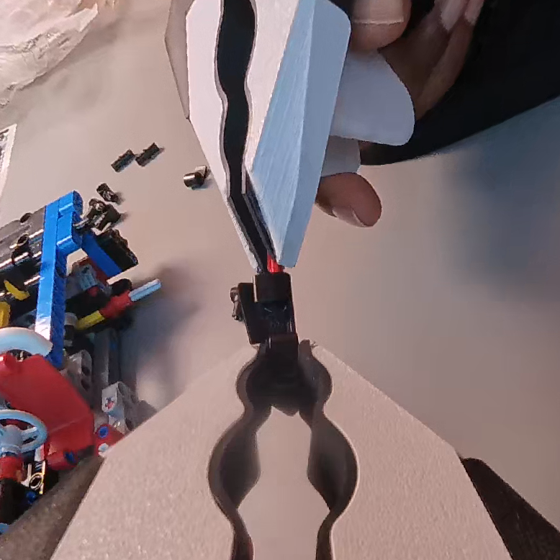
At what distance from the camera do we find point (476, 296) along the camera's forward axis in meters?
0.21

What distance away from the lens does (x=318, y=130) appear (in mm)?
161

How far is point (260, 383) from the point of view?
0.397ft

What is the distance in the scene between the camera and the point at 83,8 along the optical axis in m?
0.54

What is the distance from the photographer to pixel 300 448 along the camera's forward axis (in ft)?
0.65

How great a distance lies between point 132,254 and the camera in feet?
0.99

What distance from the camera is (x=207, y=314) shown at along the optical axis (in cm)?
26.6
